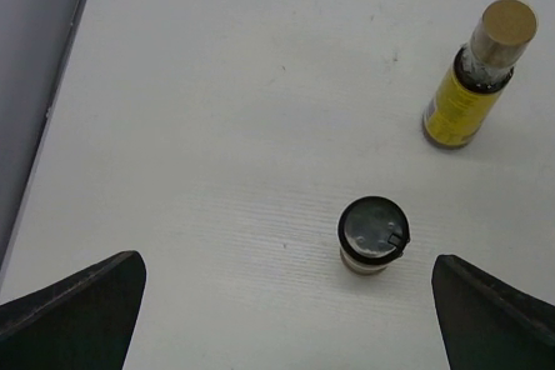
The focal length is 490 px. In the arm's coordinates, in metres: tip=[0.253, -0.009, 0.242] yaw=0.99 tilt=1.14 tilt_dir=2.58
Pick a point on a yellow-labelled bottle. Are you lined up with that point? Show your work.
Yellow-labelled bottle: pixel (481, 69)
Spot straight below the gripper: (312, 307)
Gap right in the image ≈ 0.100 m
Gap up in the image ≈ 0.127 m
Image right, in the arm's axes = (cos(yaw), sin(yaw)) = (cos(0.99), sin(0.99)) = (0.549, 0.836)
Image up, in the arm's axes = (-sin(yaw), cos(yaw)) = (-0.836, 0.549)
Move = gap right × image right + gap up × image up = 0.100 × (0.549, 0.836) + 0.127 × (-0.836, 0.549) = (-0.051, 0.153) m
Target = tip + move = (0.253, -0.009) + (-0.051, 0.153) = (0.202, 0.144) m
Length of the move = √((-0.051)² + 0.153²) = 0.161 m
Lined up (within 0.02 m)? 0.161 ≥ 0.02, so no
